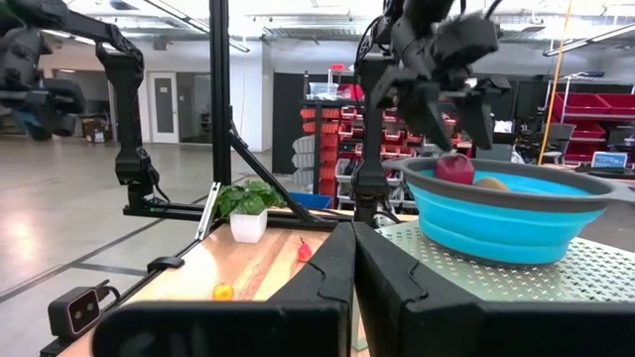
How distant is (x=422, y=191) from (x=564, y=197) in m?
0.11

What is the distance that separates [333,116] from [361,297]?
8.464ft

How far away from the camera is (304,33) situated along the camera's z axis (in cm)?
503.5

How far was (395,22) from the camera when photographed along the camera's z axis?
0.46m

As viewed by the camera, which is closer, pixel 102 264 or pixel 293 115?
pixel 102 264

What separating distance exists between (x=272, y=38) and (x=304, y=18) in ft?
2.17

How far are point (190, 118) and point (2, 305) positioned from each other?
408.2 centimetres

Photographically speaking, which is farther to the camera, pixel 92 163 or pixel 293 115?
pixel 92 163

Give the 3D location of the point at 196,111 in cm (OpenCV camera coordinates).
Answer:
(-207.2, -117.0, 542.0)

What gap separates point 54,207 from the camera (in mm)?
3382

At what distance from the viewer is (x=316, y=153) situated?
2.82 m

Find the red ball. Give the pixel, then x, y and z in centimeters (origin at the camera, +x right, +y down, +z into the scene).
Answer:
(455, 168), at (16.7, -1.5, 38.9)

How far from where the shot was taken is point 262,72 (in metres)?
5.29

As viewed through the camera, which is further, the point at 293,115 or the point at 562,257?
the point at 293,115

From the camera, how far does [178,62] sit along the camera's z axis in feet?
17.30

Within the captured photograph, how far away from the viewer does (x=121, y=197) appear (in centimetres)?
384.6

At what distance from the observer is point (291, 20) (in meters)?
4.86

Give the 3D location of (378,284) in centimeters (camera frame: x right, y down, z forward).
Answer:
(1.3, 2.3, 7.2)
